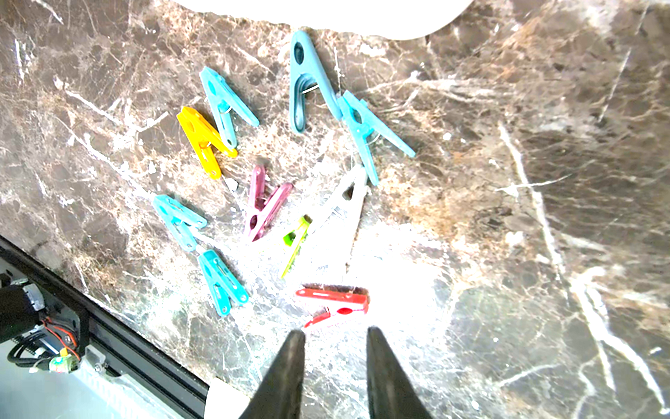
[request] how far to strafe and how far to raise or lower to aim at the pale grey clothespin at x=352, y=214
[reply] right: 1.1 centimeters, up: 1.6 centimeters
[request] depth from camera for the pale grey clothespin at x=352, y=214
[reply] 15.3 centimeters
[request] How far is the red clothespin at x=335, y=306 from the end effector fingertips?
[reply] 7.6 centimeters
